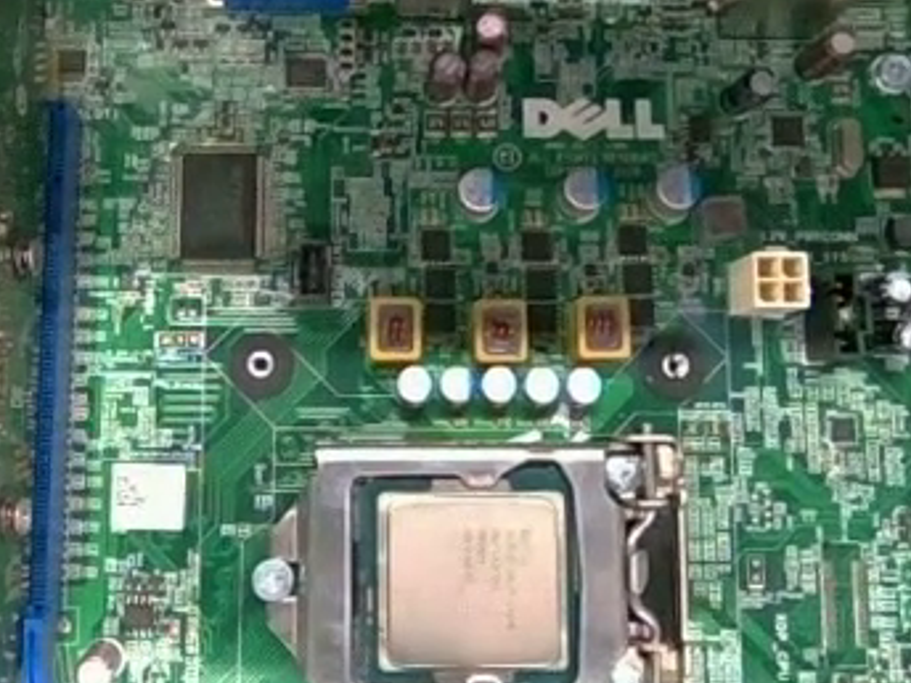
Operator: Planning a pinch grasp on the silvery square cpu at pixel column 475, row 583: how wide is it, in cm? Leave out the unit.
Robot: 3.2
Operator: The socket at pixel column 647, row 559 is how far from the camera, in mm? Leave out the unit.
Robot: 183
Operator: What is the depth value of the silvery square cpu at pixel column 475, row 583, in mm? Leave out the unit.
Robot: 178
